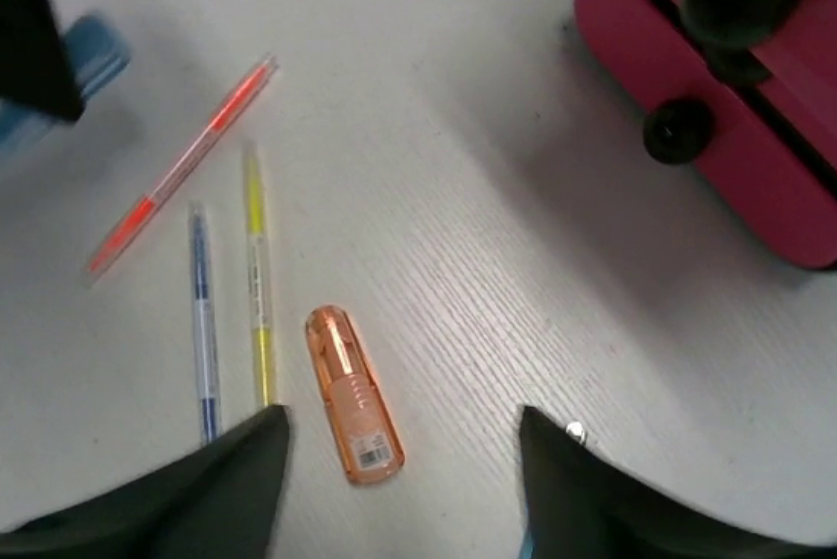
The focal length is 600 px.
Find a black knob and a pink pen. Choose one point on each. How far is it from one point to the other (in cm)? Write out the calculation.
Black knob: at (679, 127), depth ≈ 26.9 cm
Pink pen: at (256, 78), depth ≈ 31.4 cm
Offset in the image plane ≈ 21.0 cm
Depth offset = 31.4 − 26.9 = 4.5 cm
Total distance = √(offset in the image plane² + depth offset²) = √(21.0² + 4.5²) = 21.5 cm
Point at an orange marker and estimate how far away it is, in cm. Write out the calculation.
Position in the image: (372, 454)
Opposite edges: (322, 306), (380, 480)
Size in the image = √((380 − 322)² + (480 − 306)²) = 183 px
Real size ≈ 8.6 cm
Depth = focal length × real size ÷ size in the image = 600 × 8.6 ÷ 183 = 28.2 cm
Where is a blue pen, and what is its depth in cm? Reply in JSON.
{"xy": [206, 351], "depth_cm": 28.2}
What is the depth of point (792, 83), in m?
0.176
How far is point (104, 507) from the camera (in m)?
0.084
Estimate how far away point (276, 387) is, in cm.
28.5
